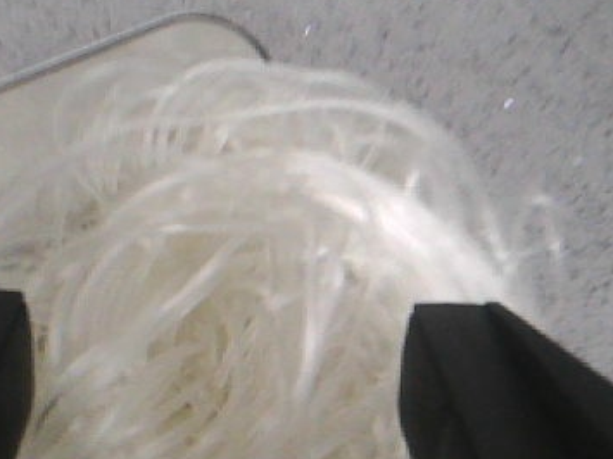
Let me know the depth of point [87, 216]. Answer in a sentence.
Point [87, 216] sits about 8.1 in away.

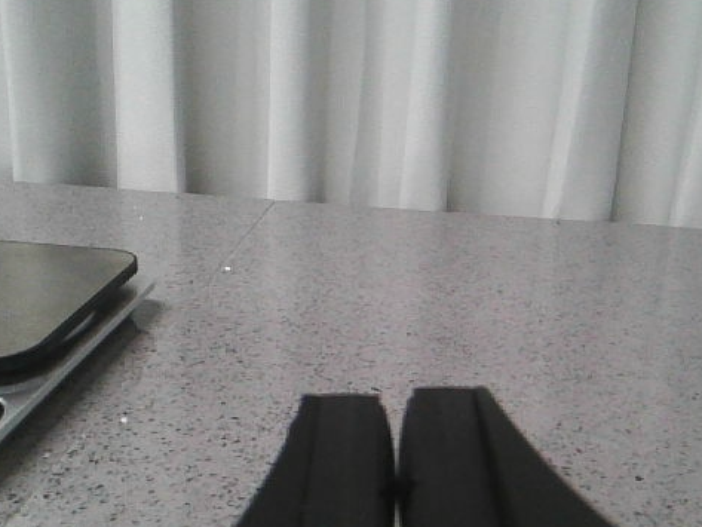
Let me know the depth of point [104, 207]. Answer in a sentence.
Point [104, 207] sits about 26.2 in away.

